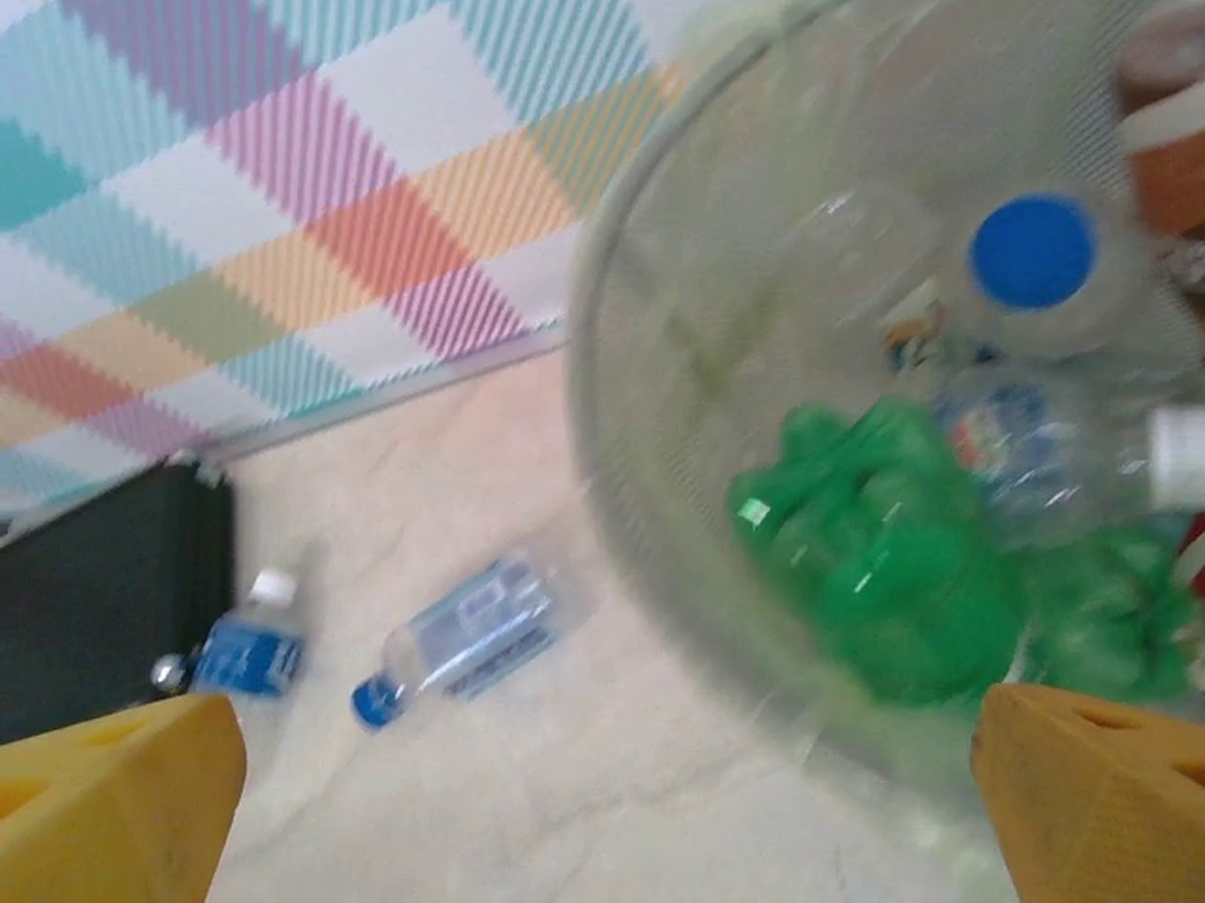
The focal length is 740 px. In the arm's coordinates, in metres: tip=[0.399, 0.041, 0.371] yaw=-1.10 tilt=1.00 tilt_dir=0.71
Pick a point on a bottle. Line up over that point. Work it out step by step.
Bottle: at (1060, 465)
Where the gripper would land: (848, 821)
Gap right in the picture: about 0.097 m
Gap up in the picture: about 0.094 m
Picture right, in the arm's axes = (cos(yaw), sin(yaw)) = (cos(-1.10), sin(-1.10)) = (0.454, -0.891)
Picture up, in the arm's axes = (-sin(yaw), cos(yaw)) = (0.891, 0.454)
Move = gap right * picture right + gap up * picture up = 0.097 * (0.454, -0.891) + 0.094 * (0.891, 0.454) = (0.128, -0.044) m
Goal = tip + move = (0.399, 0.041) + (0.128, -0.044) = (0.527, -0.003) m
Length of the move = sqrt(0.128^2 + (-0.044)^2) = 0.135 m
Lined up already (within 0.02 m)? 0.135 >= 0.02, so no
